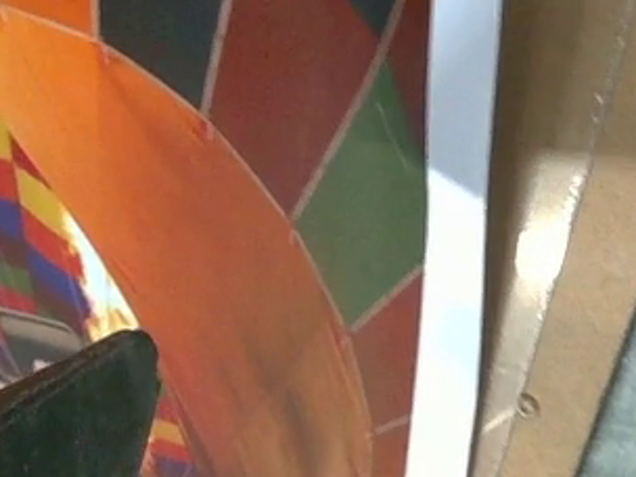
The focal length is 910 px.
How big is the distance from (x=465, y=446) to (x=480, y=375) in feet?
0.07

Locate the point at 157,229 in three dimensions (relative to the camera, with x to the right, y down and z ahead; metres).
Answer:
(-0.039, -0.002, 0.235)

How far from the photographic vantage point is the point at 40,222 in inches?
10.60

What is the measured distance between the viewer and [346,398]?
216mm

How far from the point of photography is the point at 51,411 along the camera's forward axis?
0.379 feet

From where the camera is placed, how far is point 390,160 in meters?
0.18

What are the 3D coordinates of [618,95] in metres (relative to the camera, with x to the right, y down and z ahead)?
(0.050, -0.024, 0.147)

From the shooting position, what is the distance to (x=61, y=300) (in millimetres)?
280

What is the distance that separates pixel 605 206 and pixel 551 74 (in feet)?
0.08

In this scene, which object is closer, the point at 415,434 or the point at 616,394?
the point at 616,394

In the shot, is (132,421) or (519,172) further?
(519,172)

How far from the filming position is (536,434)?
189 mm

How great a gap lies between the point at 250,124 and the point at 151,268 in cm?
6.3

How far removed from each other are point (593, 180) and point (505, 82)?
0.077 ft

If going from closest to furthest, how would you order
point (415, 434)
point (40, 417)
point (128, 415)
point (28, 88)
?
1. point (40, 417)
2. point (128, 415)
3. point (415, 434)
4. point (28, 88)

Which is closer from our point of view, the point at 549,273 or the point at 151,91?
the point at 549,273

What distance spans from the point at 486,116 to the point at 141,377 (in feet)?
0.24

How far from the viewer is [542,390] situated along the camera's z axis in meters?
0.18

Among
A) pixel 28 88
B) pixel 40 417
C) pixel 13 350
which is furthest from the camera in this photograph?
pixel 13 350

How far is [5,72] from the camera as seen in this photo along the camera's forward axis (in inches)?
9.73

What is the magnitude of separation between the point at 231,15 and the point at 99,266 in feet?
0.32

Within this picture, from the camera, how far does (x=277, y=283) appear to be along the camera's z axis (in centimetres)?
21.4

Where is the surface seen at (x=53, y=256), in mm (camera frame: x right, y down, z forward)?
(-75, 5, 273)
